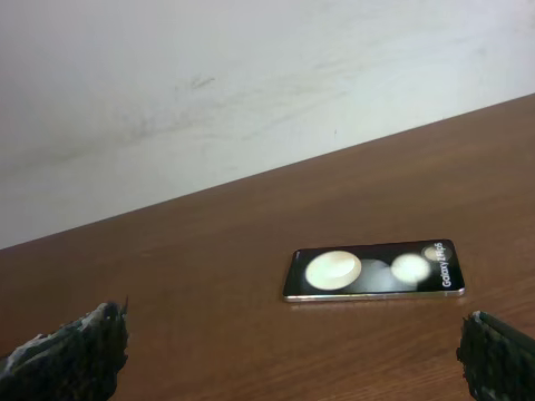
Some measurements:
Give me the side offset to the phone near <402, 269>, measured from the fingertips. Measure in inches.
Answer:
Right: 3.8 inches.
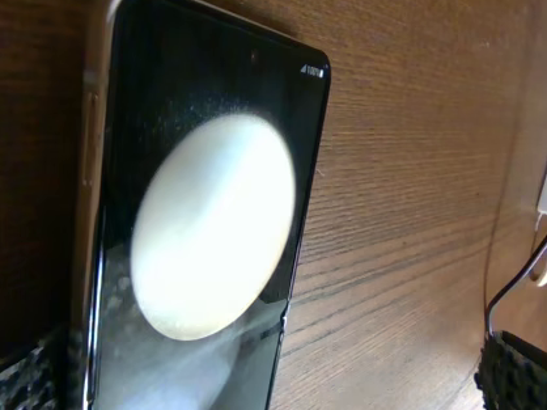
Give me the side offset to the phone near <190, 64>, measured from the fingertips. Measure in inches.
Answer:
Left: 0.7 inches.
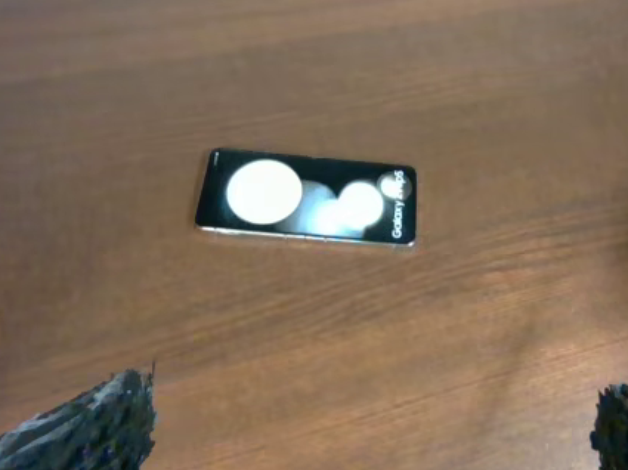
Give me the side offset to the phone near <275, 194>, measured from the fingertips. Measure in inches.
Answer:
Left: 3.2 inches.
